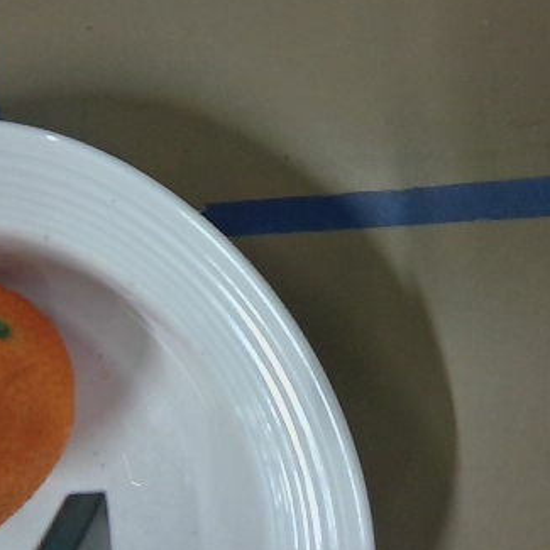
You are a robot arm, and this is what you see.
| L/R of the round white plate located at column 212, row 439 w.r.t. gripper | left |
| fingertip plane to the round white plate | 6.0 centimeters |
